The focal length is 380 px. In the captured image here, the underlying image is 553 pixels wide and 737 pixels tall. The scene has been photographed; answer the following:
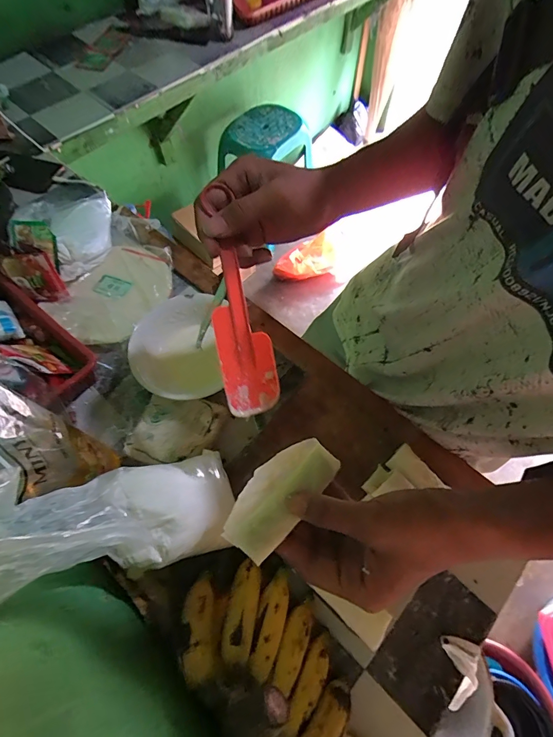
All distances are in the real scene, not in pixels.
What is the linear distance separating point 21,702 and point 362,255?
1712 mm

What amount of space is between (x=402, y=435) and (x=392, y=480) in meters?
0.092

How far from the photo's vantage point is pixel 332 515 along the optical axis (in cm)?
27.0

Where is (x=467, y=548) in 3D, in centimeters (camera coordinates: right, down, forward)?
(12.9, 12.1, 25.5)

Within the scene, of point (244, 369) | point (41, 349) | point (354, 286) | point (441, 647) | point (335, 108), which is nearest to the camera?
point (244, 369)

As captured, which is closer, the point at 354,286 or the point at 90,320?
the point at 90,320

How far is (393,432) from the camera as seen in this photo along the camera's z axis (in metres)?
0.489

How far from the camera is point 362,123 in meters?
2.049

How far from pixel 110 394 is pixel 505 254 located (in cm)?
47.7

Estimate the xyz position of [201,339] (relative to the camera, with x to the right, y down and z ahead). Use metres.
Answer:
(-0.106, -0.041, 0.539)

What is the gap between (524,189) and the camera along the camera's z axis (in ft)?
0.763

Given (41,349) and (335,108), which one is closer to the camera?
(41,349)

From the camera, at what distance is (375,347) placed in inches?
20.42

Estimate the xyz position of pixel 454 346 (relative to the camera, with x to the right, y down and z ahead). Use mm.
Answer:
(162, -20, 345)

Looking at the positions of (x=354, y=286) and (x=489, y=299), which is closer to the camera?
(x=489, y=299)

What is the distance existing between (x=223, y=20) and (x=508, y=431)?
118.0 centimetres

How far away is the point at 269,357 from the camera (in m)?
0.339

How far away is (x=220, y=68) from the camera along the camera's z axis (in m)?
1.008

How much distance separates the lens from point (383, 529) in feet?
0.826

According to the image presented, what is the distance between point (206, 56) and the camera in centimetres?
98.5

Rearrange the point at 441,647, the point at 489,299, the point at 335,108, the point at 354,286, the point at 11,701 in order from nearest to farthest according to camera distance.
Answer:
the point at 11,701 → the point at 489,299 → the point at 441,647 → the point at 354,286 → the point at 335,108

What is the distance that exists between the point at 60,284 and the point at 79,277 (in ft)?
0.157

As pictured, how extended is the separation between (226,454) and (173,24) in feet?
3.844
